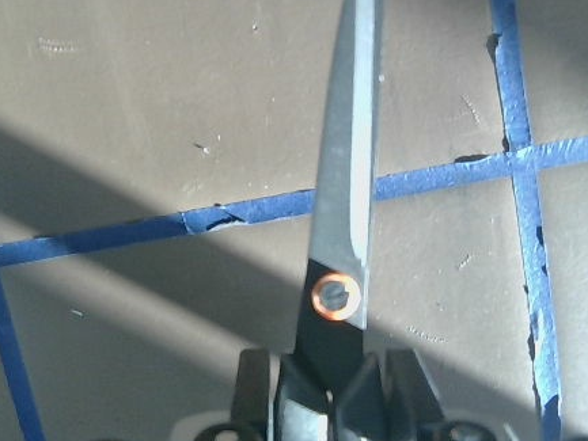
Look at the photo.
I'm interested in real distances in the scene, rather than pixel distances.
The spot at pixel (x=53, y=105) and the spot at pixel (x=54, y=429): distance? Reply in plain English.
Looks like 147 mm.

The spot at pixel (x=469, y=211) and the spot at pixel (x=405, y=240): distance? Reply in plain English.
Looks like 30 mm.

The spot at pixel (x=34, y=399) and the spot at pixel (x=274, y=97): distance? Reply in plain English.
Looks like 175 mm.

